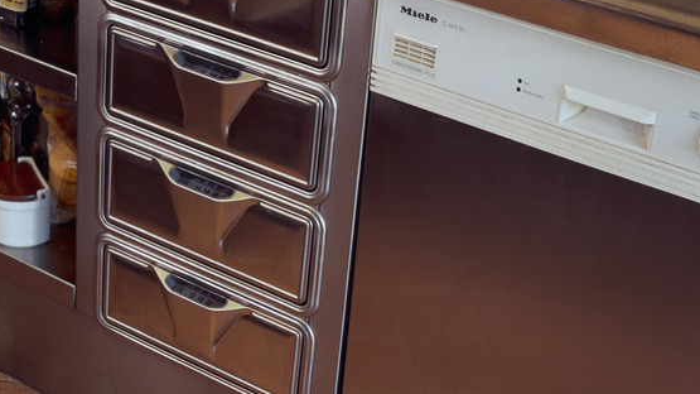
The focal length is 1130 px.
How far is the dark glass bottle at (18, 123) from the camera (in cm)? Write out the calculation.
Edge pixels: (13, 77), (15, 160)
Actual span: about 15.1 cm
Span in pixels = sqrt((15 - 13)^2 + (160 - 77)^2) = 83 px
Distance = focal length * actual span / span in pixels = 1130 * 15.1 / 83 = 205.6 cm
